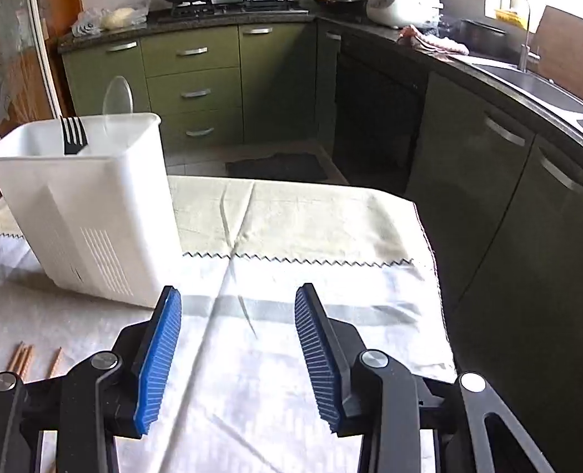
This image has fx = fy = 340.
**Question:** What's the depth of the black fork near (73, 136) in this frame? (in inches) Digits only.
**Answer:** 9

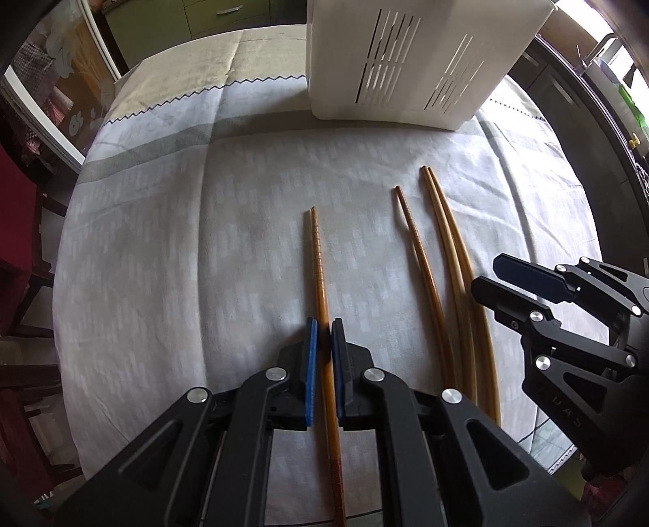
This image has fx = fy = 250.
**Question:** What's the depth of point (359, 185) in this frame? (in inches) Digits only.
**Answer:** 6

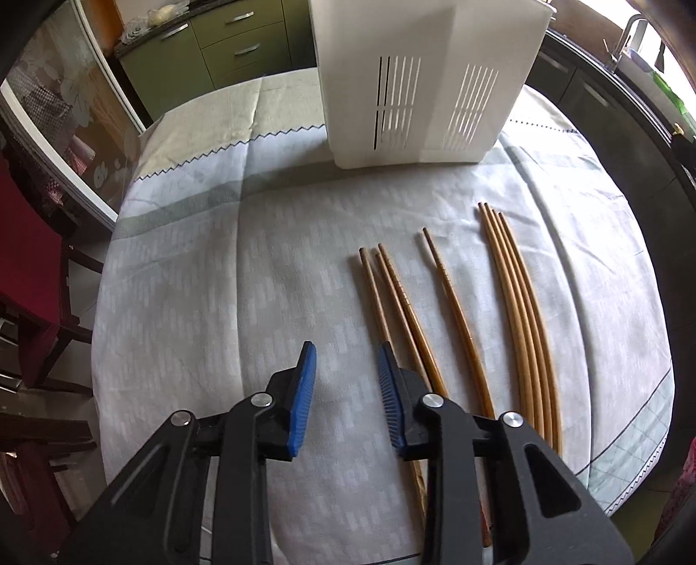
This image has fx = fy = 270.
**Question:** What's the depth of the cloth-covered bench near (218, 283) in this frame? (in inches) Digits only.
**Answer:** 6

